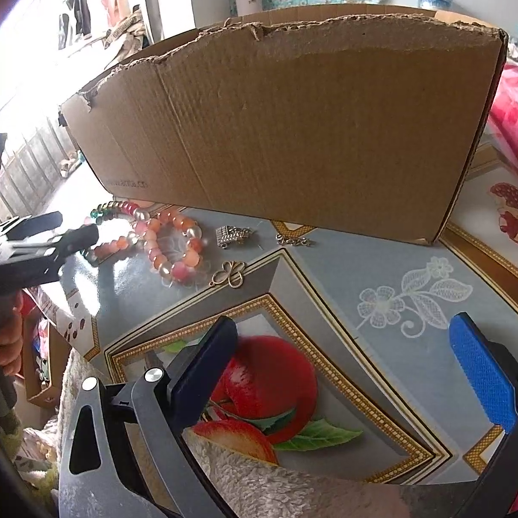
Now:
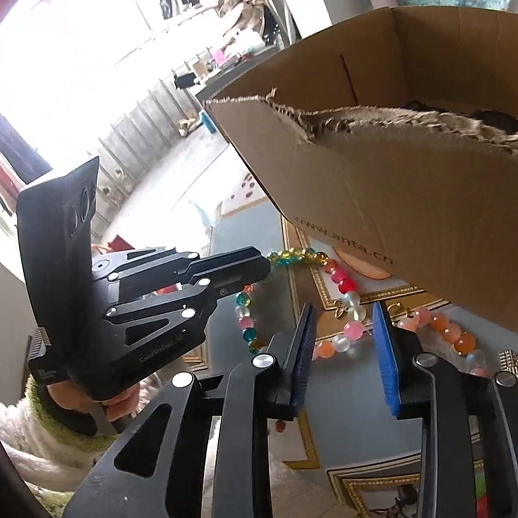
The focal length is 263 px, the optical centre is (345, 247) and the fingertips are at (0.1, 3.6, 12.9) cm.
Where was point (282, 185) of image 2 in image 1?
[95, 154]
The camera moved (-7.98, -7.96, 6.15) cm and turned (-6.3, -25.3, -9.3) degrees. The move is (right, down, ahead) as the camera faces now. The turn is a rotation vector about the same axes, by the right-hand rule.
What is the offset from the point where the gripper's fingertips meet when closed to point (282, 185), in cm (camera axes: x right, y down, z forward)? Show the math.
Same point in image 1: (95, 154)
Lens distortion: too large to triangulate
Estimated depth ≈ 12.2 cm
Right of the camera = (x - centre x) · depth / focal length = (282 - 345) · 12.2 / 263 = -2.9 cm
Down from the camera = (y - centre y) · depth / focal length = (185 - 247) · 12.2 / 263 = -2.9 cm
Offset = (right, down, depth) - fingertips = (-2.9, -2.9, 12.2) - (0.1, 3.6, 12.9) = (-3.0, -6.5, -0.7) cm
If I closed now, would that point be between the fingertips? no
